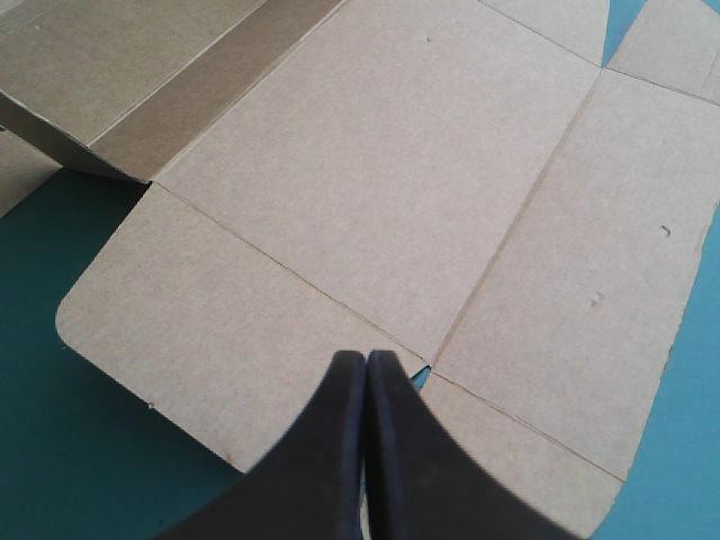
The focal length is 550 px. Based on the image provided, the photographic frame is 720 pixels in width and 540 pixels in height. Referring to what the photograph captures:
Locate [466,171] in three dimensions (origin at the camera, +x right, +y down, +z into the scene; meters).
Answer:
(0.068, -0.046, 0.352)

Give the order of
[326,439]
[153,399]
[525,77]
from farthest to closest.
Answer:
1. [525,77]
2. [153,399]
3. [326,439]

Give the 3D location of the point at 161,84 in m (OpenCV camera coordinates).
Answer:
(-0.143, -0.115, 0.406)

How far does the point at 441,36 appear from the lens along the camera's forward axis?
0.414 meters

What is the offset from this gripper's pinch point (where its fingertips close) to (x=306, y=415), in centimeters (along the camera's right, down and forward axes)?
(-1.0, -0.4, -3.2)

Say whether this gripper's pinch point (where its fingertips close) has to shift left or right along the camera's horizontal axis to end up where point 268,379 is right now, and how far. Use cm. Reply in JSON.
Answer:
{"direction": "left", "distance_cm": 4.2}

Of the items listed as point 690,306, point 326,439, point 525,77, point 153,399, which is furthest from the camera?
point 525,77

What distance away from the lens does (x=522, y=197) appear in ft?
1.134

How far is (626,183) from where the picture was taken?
13.92 inches

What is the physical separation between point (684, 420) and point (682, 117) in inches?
8.61

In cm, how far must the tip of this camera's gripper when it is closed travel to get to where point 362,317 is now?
16.2

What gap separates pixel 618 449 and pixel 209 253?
0.714 feet

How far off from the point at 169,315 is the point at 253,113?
0.475 feet

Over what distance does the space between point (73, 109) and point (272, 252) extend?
20.8cm

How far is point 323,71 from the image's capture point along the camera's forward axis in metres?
0.371

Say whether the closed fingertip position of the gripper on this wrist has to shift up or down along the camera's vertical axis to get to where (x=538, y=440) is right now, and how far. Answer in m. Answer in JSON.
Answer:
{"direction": "down", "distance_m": 0.060}

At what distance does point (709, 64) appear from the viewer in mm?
419

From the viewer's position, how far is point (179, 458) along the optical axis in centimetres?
26.1

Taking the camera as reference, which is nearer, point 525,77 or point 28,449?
point 28,449

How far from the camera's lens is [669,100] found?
1.304 feet

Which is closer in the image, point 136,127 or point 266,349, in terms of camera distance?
point 266,349

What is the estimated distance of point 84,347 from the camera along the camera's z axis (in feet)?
0.771

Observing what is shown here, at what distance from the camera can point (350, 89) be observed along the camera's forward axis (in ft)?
1.206

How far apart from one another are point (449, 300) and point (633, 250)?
116mm

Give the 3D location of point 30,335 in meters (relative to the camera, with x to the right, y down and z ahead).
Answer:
(-0.173, 0.049, 0.297)

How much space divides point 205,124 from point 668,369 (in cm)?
28.8

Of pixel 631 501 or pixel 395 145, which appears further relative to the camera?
pixel 395 145
